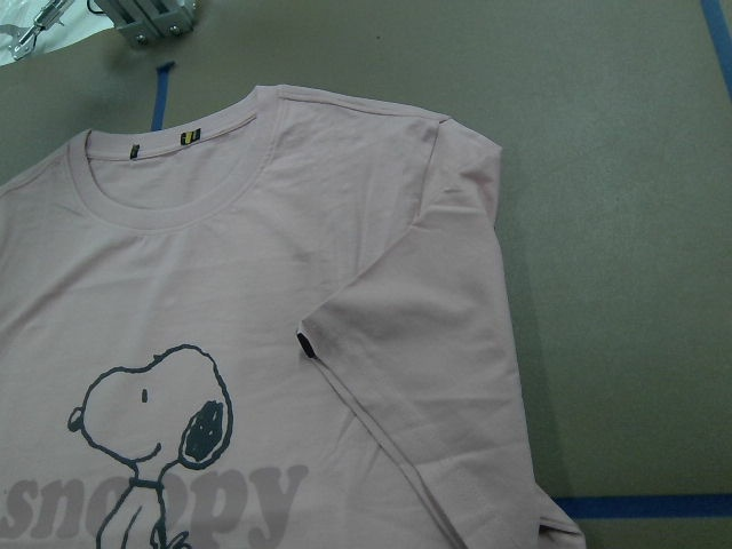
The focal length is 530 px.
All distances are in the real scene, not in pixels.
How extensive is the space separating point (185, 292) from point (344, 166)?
0.456ft

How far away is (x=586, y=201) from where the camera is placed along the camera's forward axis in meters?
0.309

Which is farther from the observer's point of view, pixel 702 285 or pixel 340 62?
pixel 340 62

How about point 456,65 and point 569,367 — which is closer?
point 569,367

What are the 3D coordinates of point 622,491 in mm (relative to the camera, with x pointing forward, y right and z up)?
(255, 123, -106)

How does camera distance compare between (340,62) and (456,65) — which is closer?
(456,65)

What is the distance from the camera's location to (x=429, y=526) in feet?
0.893

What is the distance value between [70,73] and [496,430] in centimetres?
47.3

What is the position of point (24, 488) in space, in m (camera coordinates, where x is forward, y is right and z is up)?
(0.343, -0.223, -0.141)

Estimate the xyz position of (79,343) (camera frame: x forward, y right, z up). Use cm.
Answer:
(37.2, -20.3, -5.0)

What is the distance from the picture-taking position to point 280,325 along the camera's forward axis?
334mm

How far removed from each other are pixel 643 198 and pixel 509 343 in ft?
0.374

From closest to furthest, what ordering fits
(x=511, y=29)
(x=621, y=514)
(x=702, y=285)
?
(x=621, y=514), (x=702, y=285), (x=511, y=29)

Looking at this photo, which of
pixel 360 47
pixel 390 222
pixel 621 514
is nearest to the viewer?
pixel 621 514

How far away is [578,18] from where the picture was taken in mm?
355

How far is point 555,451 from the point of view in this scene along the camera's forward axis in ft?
0.886

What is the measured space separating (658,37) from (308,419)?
12.68 inches

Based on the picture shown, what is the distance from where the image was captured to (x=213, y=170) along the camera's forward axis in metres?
0.394

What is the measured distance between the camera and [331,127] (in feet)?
1.240

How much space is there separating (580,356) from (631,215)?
0.087 metres

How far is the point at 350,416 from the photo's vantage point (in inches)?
11.92

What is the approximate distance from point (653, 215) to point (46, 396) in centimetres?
40.5

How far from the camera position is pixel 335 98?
0.386m
